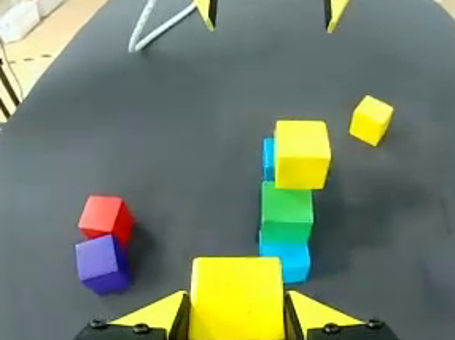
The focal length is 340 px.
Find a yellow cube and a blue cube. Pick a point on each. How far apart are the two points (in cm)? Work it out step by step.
Yellow cube: at (299, 139), depth ≈ 19.2 cm
Blue cube: at (293, 256), depth ≈ 21.0 cm
Difference in the image plane ≈ 7.3 cm
Depth difference = 21.0 - 19.2 = 1.8 cm
Straight-line distance = √(difference in the image plane² + depth difference²) = √(7.3² + 1.8²) = 7.5 cm
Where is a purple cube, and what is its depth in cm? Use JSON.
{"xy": [102, 264], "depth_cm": 20.7}
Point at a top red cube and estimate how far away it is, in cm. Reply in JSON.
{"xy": [105, 216], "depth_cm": 23.1}
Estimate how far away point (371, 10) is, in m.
0.498
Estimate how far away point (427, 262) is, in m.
0.229
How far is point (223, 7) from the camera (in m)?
0.506
